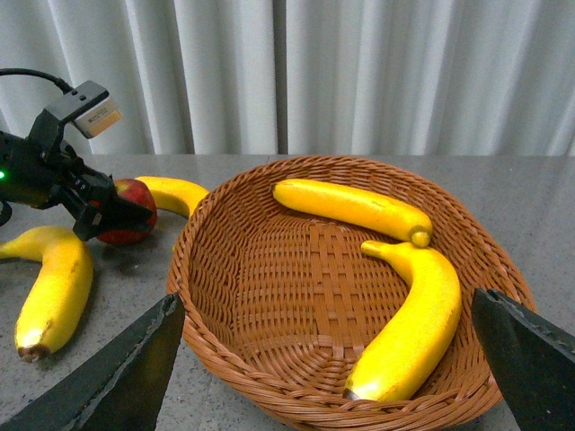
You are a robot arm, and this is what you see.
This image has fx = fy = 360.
Is the banana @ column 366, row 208 slimmer than 0.08 m? Yes or no? Yes.
Please state how far the banana @ column 366, row 208 has to travel left/right, up/down and forward/back, in directions relative to the camera, to get to the apple basket @ column 286, row 301. Left 0.082 m, then down 0.080 m, then back 0.066 m.
